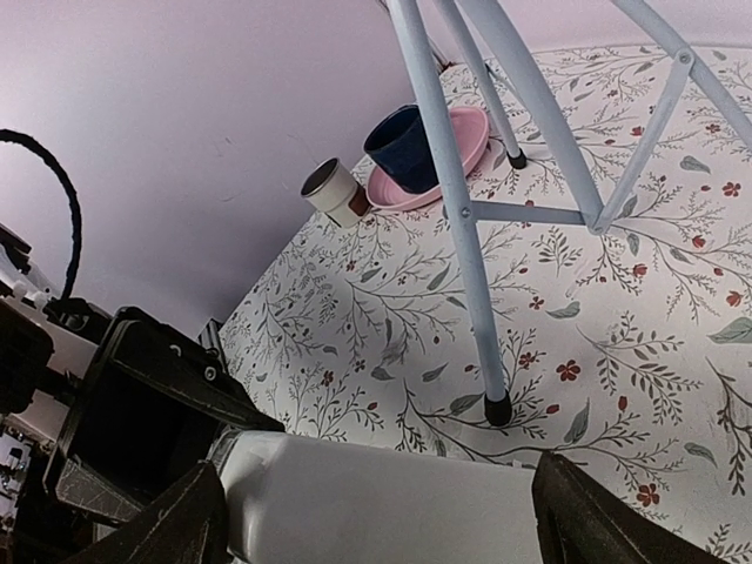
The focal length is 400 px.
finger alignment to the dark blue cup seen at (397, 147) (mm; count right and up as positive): (24, 35)
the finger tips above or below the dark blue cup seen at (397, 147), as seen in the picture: below
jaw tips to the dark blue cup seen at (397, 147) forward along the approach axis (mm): 411
